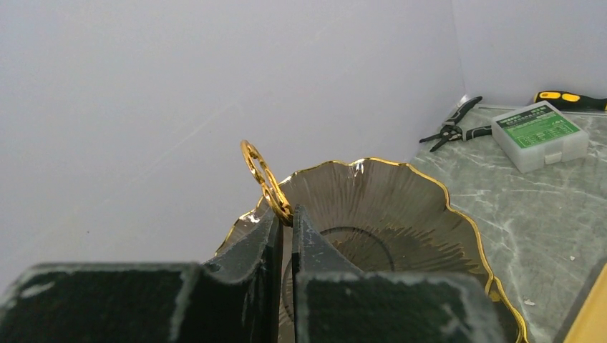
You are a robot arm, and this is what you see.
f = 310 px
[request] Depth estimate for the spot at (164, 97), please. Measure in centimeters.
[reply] 31.7 centimeters.
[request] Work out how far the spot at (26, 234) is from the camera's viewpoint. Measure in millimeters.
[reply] 272 millimeters.
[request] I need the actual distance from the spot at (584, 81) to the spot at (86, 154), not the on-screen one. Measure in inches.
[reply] 28.4 inches.
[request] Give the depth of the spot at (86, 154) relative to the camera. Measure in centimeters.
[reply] 28.7 centimeters.
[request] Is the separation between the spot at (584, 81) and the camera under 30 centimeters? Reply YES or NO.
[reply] NO.
